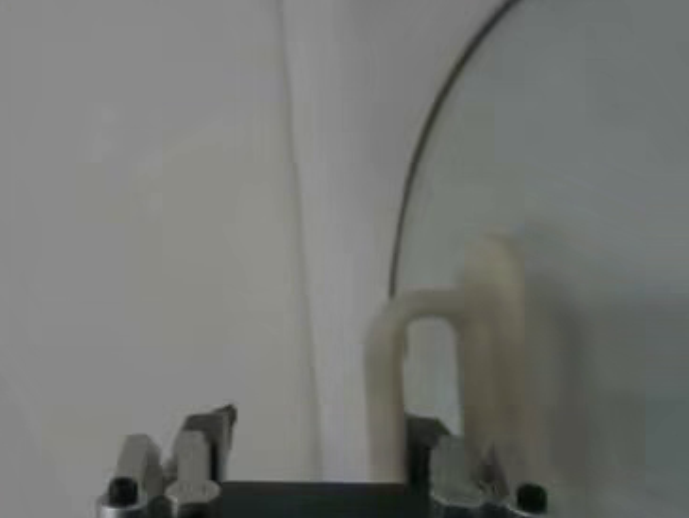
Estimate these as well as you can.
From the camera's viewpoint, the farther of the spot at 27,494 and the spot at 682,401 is the spot at 27,494.
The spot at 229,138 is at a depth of 52.7 cm.
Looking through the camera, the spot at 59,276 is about 47.7 cm away.
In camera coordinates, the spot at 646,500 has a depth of 18.8 cm.
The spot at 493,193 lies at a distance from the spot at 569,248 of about 4.6 cm.
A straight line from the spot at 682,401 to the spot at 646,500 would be 3.5 cm long.
